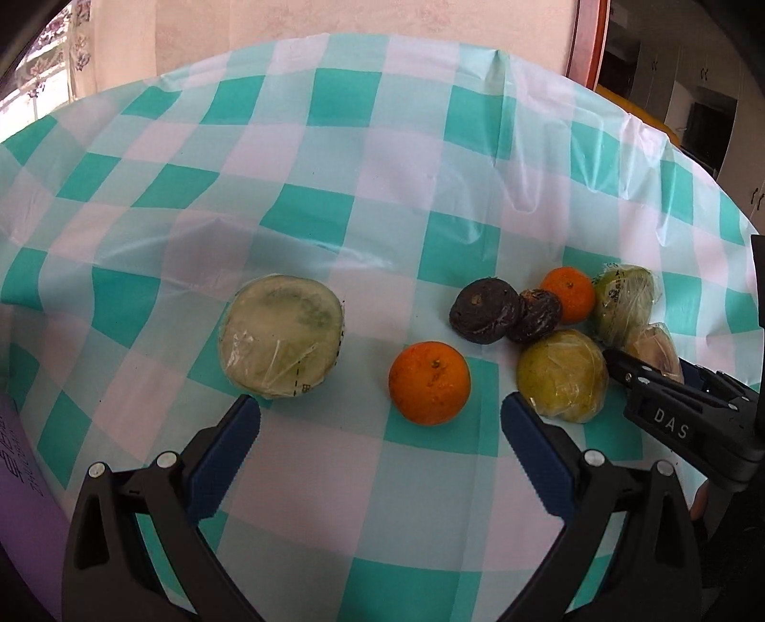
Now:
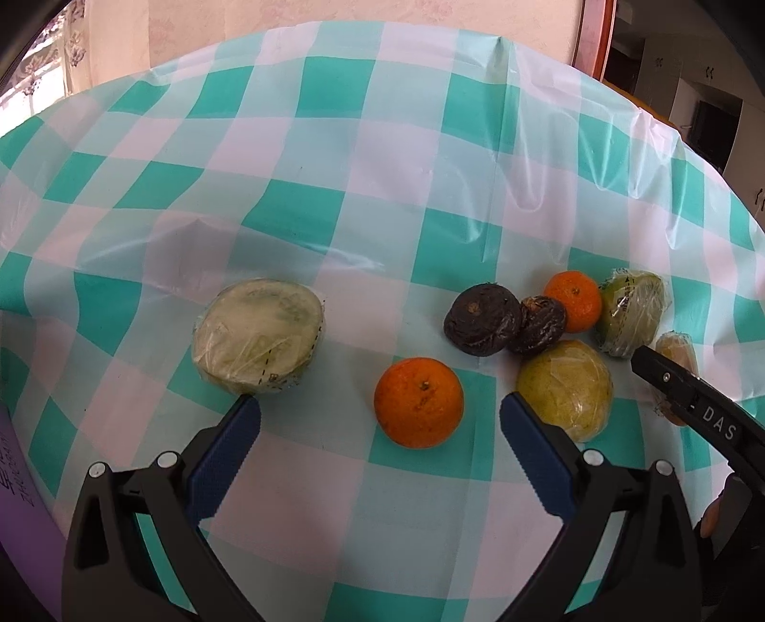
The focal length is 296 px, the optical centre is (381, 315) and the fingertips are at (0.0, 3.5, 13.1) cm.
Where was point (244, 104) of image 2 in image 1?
[257, 111]
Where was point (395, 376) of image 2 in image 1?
[408, 357]
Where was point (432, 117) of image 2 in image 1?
[435, 127]
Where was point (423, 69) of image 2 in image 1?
[427, 81]
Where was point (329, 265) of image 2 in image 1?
[341, 263]
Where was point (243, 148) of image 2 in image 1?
[257, 154]
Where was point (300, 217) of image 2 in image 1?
[313, 219]
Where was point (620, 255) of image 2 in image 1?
[612, 253]
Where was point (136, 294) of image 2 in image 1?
[153, 289]
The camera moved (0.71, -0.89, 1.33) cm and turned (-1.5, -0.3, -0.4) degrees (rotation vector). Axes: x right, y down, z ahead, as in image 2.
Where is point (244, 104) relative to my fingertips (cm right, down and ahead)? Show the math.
In image 1: (257, 111)
Lens distortion: too large to triangulate
Depth by eye ≈ 18.1 cm
Right of the camera ≈ -11.5 cm
Down from the camera ≈ -17.7 cm
From the fingertips = (right, down, depth) - fingertips = (-11.5, -17.7, 18.1) - (0.0, 3.5, 13.1) = (-11.5, -21.2, 5.0) cm
If I closed now, would that point be between the fingertips? no
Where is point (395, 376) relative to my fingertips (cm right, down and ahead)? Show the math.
In image 1: (408, 357)
Lens distortion: small
Without the rotation = (408, 357) rotated by (1.5, 0.3, 0.4) degrees = (409, 349)
Parallax in y = 349 - 376 = -27 px
Pixels from centre = 349 - 315 = 34 px
Depth = (focal length × move down - pixels from centre × move ahead) / parallax = (296 × (-0.89) - 34 × 1.33) / (-27) = (-263.44 - 45.22) / (-27) = -308.66 / (-27) = 11.4 cm
Right of the camera = (x - centre x) × depth / focal length = (395 - 381) × 11.4 / 296 = 0.5 cm
Down from the camera = (y - centre y) × depth / focal length = (376 - 315) × 11.4 / 296 = 2.3 cm
From the fingertips = (right, down, depth) - fingertips = (0.5, 2.3, 11.4) - (0.0, 3.5, 13.1) = (0.5, -1.2, -1.7) cm
If I closed now, would that point be between the fingertips? maybe
